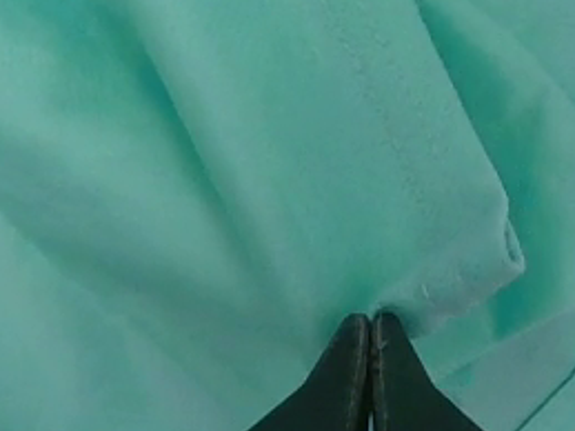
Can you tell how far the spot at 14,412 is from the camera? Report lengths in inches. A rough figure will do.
I'd estimate 8 in.
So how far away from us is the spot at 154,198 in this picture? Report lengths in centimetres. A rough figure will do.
I'd estimate 18 cm.
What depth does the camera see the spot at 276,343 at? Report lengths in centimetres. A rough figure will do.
The camera is 19 cm from the spot at 276,343.
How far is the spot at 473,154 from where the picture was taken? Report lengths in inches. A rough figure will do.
Its depth is about 7 in.
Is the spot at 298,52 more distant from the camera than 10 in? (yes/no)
no
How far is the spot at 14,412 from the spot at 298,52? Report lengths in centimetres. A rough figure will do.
Best guess: 11 cm.
